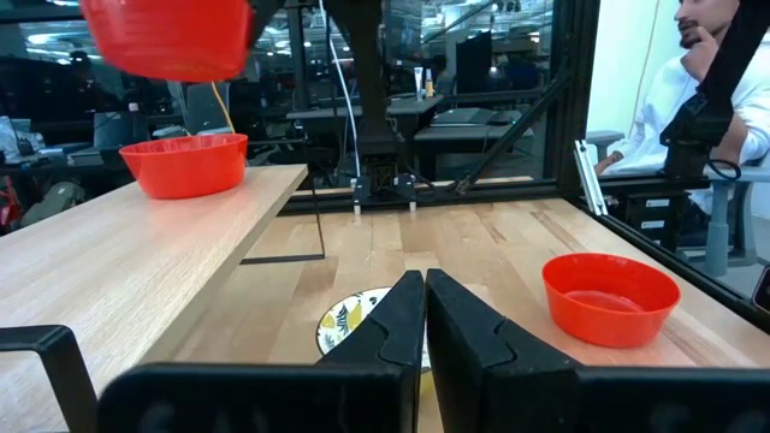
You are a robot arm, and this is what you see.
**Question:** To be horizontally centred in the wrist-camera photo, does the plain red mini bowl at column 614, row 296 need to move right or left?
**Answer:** left

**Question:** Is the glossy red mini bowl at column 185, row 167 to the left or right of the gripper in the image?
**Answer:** left

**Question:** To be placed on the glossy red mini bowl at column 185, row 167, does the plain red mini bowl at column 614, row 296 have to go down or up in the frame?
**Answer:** up

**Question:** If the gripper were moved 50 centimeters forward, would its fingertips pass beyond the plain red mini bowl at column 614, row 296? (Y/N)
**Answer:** Y

